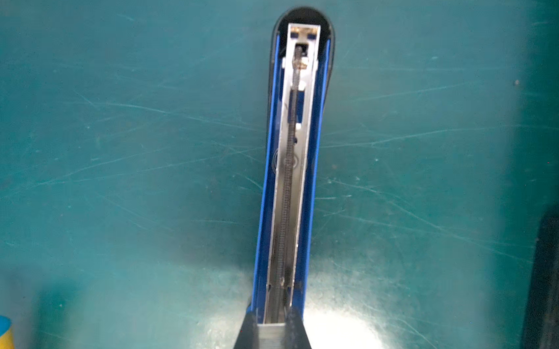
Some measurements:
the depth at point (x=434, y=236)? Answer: It's roughly 12.4 cm from the lens.
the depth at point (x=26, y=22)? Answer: It's roughly 13.0 cm from the lens.
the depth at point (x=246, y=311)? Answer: It's roughly 12.6 cm from the lens.
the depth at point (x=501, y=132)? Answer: It's roughly 12.4 cm from the lens.
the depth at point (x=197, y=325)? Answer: It's roughly 12.6 cm from the lens.
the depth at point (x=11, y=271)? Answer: It's roughly 12.9 cm from the lens.
